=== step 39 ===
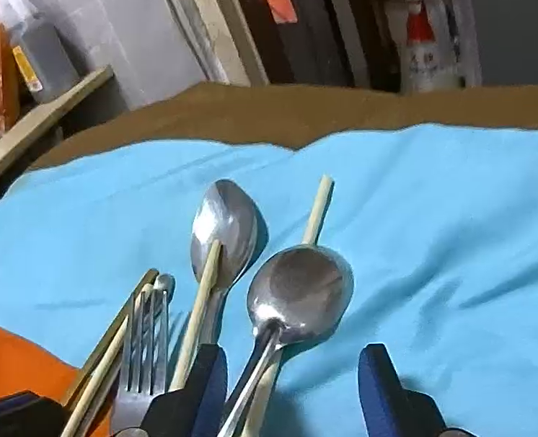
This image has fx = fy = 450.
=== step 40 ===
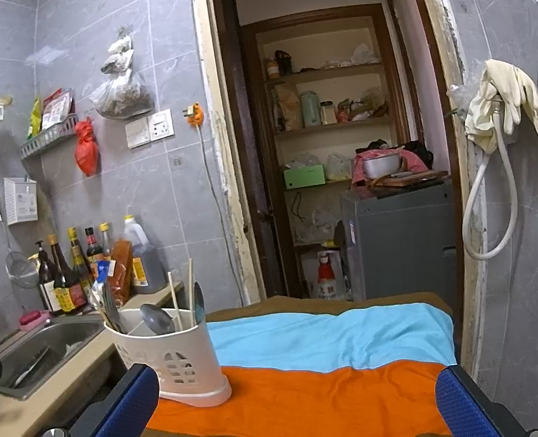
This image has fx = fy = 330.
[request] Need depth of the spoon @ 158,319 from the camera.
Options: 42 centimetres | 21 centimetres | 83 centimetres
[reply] 42 centimetres
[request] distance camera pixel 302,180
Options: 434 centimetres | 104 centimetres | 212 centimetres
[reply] 212 centimetres
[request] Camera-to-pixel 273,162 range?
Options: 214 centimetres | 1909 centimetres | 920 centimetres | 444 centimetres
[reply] 214 centimetres
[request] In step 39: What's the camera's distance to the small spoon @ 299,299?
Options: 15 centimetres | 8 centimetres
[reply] 15 centimetres
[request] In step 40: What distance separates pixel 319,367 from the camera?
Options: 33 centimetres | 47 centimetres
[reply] 47 centimetres
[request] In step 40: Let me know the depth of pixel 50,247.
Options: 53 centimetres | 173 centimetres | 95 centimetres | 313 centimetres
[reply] 95 centimetres
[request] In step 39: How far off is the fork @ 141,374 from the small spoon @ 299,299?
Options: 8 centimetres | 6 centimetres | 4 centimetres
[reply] 8 centimetres
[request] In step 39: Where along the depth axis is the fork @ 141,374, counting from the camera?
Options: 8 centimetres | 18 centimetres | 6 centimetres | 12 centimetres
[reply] 18 centimetres
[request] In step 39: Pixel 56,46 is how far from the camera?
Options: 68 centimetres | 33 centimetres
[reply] 68 centimetres
